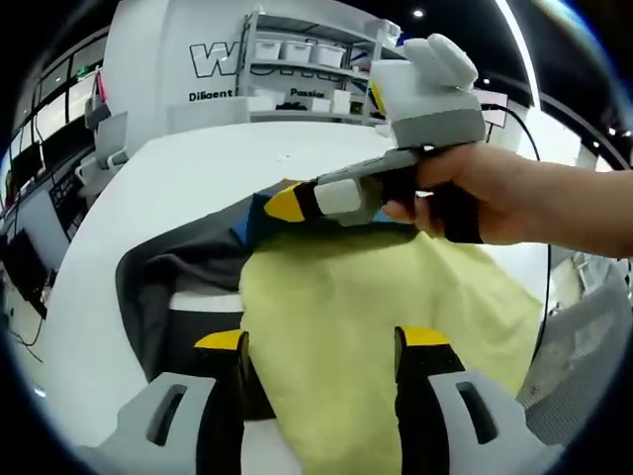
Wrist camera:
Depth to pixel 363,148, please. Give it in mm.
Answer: around 639 mm
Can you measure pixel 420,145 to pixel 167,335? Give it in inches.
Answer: around 8.8 in
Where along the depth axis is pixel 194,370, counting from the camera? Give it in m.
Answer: around 0.061 m
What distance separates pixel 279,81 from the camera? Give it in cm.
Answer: around 210.0 cm
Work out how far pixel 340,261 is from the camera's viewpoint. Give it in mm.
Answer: around 217 mm
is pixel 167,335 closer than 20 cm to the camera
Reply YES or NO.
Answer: YES
